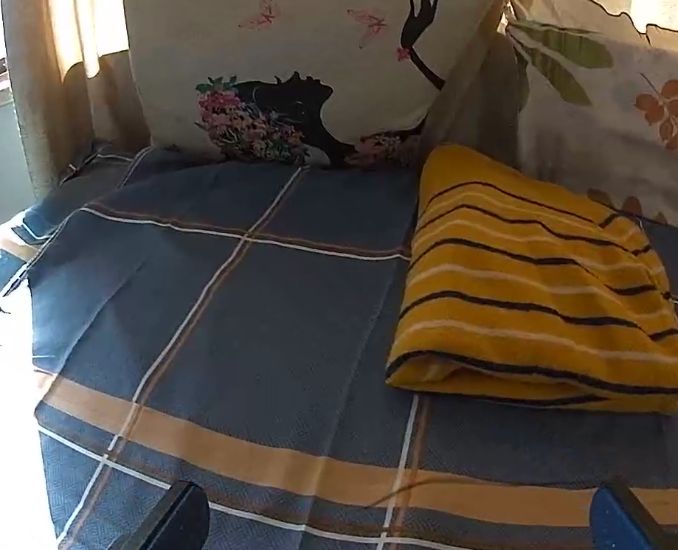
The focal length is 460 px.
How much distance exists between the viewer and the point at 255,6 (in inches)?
14.47

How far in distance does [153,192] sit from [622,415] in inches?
19.25

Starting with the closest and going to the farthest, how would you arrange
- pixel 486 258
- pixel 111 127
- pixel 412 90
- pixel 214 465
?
pixel 214 465, pixel 486 258, pixel 412 90, pixel 111 127

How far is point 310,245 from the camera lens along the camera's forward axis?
1.322 ft

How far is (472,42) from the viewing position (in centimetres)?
43.7

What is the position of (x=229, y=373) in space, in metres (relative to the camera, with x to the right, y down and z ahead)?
(-0.075, 0.064, 0.295)

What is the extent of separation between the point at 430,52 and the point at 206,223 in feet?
0.881

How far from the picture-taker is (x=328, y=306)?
34.1cm

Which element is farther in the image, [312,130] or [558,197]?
[312,130]

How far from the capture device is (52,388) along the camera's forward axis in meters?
0.292

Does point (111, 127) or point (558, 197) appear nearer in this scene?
point (558, 197)

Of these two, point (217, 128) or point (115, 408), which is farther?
point (217, 128)

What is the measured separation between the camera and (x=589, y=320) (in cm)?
24.9

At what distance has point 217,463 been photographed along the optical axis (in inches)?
9.53

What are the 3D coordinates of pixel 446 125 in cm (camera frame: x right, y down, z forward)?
(12.6, -18.7, 52.6)

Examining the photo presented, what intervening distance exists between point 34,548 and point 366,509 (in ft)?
0.691

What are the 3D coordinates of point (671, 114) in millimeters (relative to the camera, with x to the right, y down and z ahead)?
(335, -188, 361)

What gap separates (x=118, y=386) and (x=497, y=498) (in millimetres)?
261

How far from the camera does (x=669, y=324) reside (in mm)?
239

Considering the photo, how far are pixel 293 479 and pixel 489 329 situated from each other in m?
0.141

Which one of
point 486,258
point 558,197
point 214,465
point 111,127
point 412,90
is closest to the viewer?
point 214,465

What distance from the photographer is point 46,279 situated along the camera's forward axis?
1.300 feet

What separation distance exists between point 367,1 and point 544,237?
25.7cm
